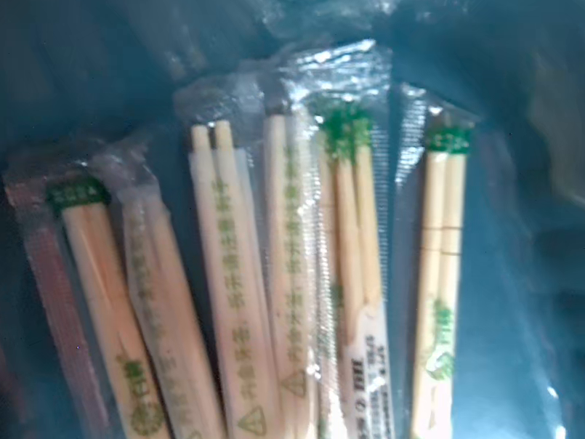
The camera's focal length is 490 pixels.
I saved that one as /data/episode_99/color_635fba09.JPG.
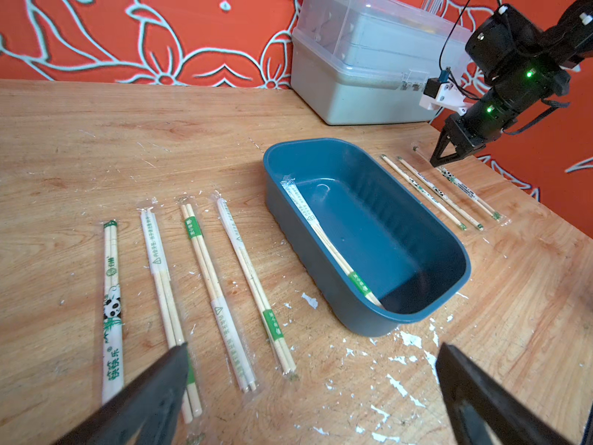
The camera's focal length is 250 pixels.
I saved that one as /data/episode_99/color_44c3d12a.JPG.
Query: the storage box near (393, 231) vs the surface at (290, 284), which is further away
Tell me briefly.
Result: Farther: the storage box near (393, 231)
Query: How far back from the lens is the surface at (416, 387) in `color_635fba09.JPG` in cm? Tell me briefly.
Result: Roughly 12.1 centimetres from the viewpoint.
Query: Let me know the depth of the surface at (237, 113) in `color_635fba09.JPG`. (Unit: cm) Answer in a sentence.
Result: The depth is 11.8 centimetres.
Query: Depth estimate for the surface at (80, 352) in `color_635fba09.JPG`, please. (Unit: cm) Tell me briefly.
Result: About 12.0 centimetres.
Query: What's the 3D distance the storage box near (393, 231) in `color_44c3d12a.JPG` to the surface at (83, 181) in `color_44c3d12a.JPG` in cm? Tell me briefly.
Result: Roughly 37.6 centimetres.
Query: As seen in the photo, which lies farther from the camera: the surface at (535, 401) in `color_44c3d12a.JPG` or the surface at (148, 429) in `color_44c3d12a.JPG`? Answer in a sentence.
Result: I think the surface at (535, 401) in `color_44c3d12a.JPG`.
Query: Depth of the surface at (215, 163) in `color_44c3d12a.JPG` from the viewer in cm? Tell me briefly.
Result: About 36.0 centimetres.
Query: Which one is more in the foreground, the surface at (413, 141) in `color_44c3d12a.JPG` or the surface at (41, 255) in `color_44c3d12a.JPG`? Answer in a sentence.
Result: The closer one is the surface at (41, 255) in `color_44c3d12a.JPG`.
